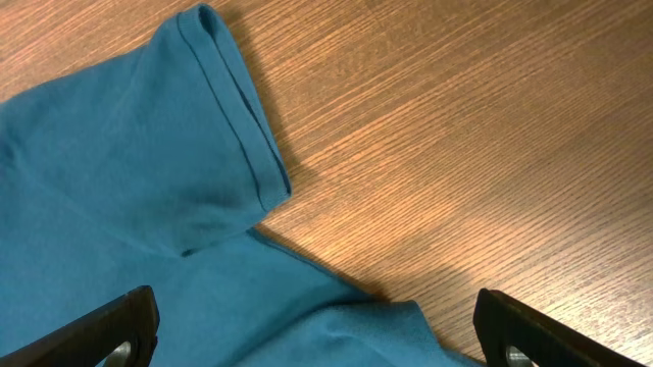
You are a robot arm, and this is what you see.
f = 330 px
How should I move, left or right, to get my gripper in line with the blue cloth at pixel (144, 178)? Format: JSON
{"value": "left"}
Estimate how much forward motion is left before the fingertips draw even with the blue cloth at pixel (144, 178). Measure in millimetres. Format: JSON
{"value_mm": 159}
